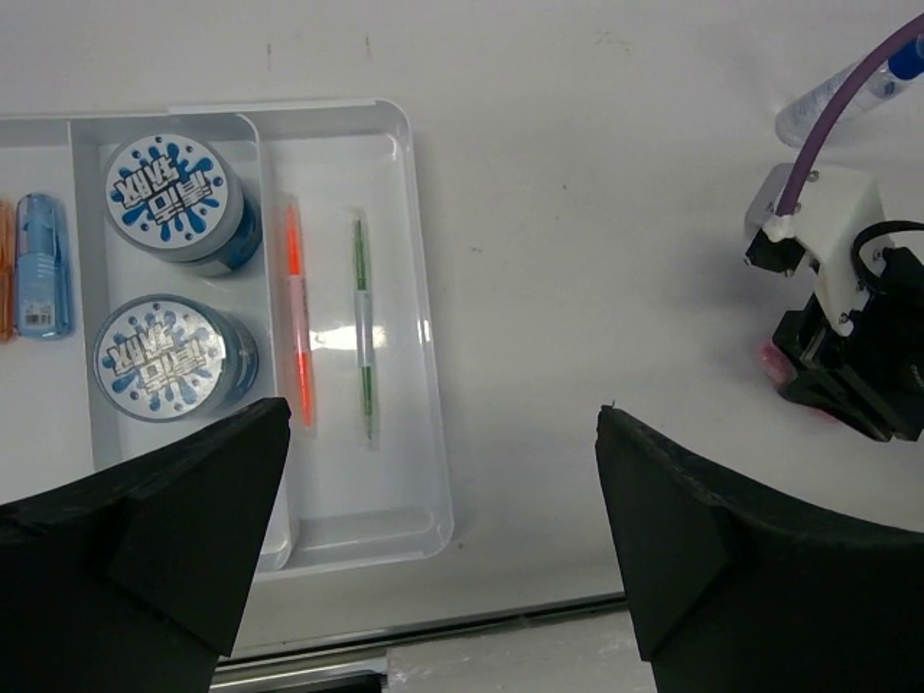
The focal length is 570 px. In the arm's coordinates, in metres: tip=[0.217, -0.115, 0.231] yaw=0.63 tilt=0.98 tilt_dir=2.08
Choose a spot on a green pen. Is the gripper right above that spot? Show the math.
Green pen: at (364, 324)
Where the gripper would land: (391, 406)
Offset right in the picture ≈ -0.018 m
Offset up in the picture ≈ 0.052 m
Picture right, in the arm's axes = (cos(yaw), sin(yaw)) = (cos(0.63), sin(0.63)) = (0.808, 0.589)
Picture up, in the arm's axes = (-sin(yaw), cos(yaw)) = (-0.589, 0.808)
Move = offset right × picture right + offset up × picture up = -0.018 × (0.808, 0.589) + 0.052 × (-0.589, 0.808) = (-0.045, 0.031) m
New position = tip + move = (0.217, -0.115) + (-0.045, 0.031) = (0.172, -0.084) m
Length of the move = √((-0.045)² + 0.031²) = 0.055 m
Lined up (within 0.02 m)? 0.055 ≥ 0.02, so no
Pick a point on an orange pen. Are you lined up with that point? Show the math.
Orange pen: at (298, 331)
Where the gripper would land: (391, 406)
Offset right in the picture ≈ -0.058 m
Offset up in the picture ≈ 0.046 m
Picture right, in the arm's axes = (cos(yaw), sin(yaw)) = (cos(0.63), sin(0.63)) = (0.808, 0.589)
Picture up, in the arm's axes = (-sin(yaw), cos(yaw)) = (-0.589, 0.808)
Move = offset right × picture right + offset up × picture up = -0.058 × (0.808, 0.589) + 0.046 × (-0.589, 0.808) = (-0.074, 0.003) m
New position = tip + move = (0.217, -0.115) + (-0.074, 0.003) = (0.143, -0.112) m
Length of the move = √((-0.074)² + 0.003²) = 0.074 m
Lined up (within 0.02 m)? 0.074 ≥ 0.02, so no
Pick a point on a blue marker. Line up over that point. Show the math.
Blue marker: at (42, 267)
Where the gripper would land: (391, 406)
Offset right in the picture ≈ -0.203 m
Offset up in the picture ≈ 0.078 m
Picture right, in the arm's axes = (cos(yaw), sin(yaw)) = (cos(0.63), sin(0.63)) = (0.808, 0.589)
Picture up, in the arm's axes = (-sin(yaw), cos(yaw)) = (-0.589, 0.808)
Move = offset right × picture right + offset up × picture up = -0.203 × (0.808, 0.589) + 0.078 × (-0.589, 0.808) = (-0.210, -0.057) m
New position = tip + move = (0.217, -0.115) + (-0.210, -0.057) = (0.007, -0.172) m
Length of the move = √((-0.210)² + (-0.057)²) = 0.218 m
Already lined up (within 0.02 m)? 0.218 ≥ 0.02, so no
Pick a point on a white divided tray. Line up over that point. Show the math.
White divided tray: at (420, 289)
Where the gripper would land: (391, 406)
Offset right in the picture ≈ 0.016 m
Offset up in the picture ≈ 0.073 m
Picture right, in the arm's axes = (cos(yaw), sin(yaw)) = (cos(0.63), sin(0.63)) = (0.808, 0.589)
Picture up, in the arm's axes = (-sin(yaw), cos(yaw)) = (-0.589, 0.808)
Move = offset right × picture right + offset up × picture up = 0.016 × (0.808, 0.589) + 0.073 × (-0.589, 0.808) = (-0.030, 0.068) m
New position = tip + move = (0.217, -0.115) + (-0.030, 0.068) = (0.187, -0.047) m
Length of the move = √((-0.030)² + 0.068²) = 0.074 m
Already lined up (within 0.02 m)? 0.074 ≥ 0.02, so no
